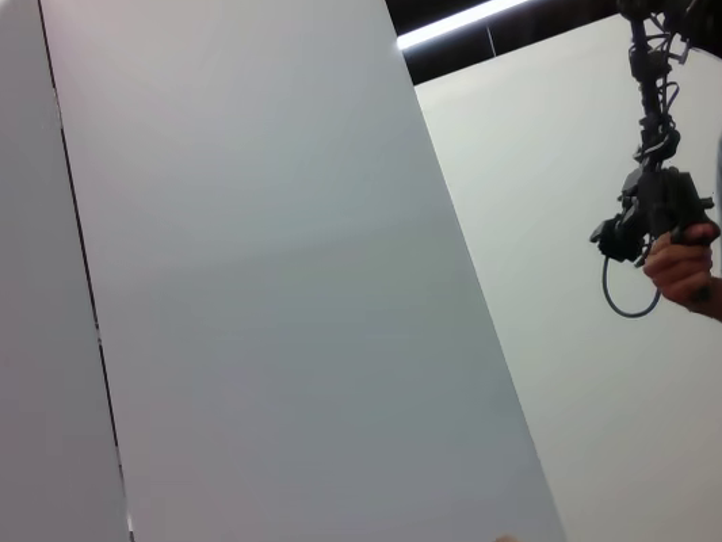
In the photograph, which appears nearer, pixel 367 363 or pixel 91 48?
pixel 367 363

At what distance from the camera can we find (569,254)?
9.764 ft

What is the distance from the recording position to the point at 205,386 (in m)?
0.890

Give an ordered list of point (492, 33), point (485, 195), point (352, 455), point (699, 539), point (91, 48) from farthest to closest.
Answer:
point (492, 33), point (485, 195), point (699, 539), point (91, 48), point (352, 455)

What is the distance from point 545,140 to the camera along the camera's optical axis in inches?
124.35

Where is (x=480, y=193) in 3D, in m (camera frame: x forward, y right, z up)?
(3.138, 0.453, 0.297)

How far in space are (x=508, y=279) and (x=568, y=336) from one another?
29.4 cm

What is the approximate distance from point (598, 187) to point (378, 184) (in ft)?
7.537

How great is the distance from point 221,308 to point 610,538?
2107 mm

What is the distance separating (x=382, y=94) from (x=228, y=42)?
0.200 meters

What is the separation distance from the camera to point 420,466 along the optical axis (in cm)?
84.2

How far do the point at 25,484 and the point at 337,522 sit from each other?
0.982 feet

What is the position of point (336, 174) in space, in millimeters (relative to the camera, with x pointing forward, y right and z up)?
(926, -27, 109)

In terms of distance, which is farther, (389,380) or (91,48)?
(91,48)

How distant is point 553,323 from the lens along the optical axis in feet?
9.520

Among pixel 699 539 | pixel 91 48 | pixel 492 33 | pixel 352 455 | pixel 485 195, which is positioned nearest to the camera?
pixel 352 455

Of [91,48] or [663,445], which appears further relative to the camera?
[663,445]

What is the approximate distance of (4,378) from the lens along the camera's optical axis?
2.491 ft

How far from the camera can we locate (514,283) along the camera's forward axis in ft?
9.793

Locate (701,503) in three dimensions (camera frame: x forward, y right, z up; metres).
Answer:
(2.594, 1.052, -0.720)

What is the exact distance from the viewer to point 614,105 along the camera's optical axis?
314.5 centimetres

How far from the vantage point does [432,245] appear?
0.893 metres

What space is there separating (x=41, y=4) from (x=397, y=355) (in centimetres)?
62.5
